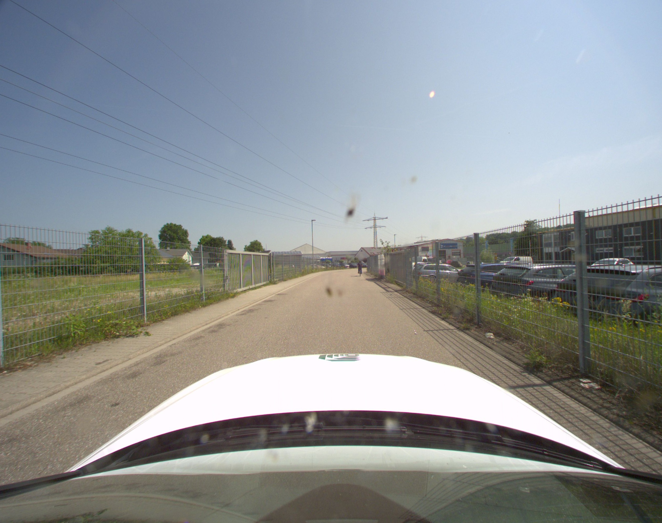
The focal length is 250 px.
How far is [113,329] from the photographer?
16.4ft

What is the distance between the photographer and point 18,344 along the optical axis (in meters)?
3.80

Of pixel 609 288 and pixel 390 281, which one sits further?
pixel 390 281

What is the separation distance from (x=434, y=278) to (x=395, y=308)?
1819 millimetres

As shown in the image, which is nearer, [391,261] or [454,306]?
[454,306]

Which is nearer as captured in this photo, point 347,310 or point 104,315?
point 104,315

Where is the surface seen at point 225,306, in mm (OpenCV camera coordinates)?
(-3739, 1550, 8374)

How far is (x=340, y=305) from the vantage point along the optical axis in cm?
855

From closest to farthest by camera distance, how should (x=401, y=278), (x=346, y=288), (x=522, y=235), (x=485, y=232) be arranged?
1. (x=522, y=235)
2. (x=485, y=232)
3. (x=346, y=288)
4. (x=401, y=278)

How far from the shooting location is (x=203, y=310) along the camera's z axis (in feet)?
25.0

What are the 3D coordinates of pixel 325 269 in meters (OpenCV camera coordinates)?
(-1.82, 1.60, 42.88)

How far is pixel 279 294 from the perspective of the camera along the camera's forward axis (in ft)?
38.0

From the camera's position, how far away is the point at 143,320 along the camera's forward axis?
19.2ft

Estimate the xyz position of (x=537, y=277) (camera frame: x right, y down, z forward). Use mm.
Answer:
(3166, 279, 3890)

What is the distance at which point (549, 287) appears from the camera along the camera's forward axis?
3.67 m

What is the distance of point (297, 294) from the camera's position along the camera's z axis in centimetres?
1159

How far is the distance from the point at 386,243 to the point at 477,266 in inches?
612

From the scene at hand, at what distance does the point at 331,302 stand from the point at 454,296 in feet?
13.5

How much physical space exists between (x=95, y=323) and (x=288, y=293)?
7.54 m

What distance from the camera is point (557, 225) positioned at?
3460 millimetres

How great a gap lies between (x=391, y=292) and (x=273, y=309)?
6113 mm

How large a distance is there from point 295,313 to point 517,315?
538cm

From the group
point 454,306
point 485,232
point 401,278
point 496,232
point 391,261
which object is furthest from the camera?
point 391,261
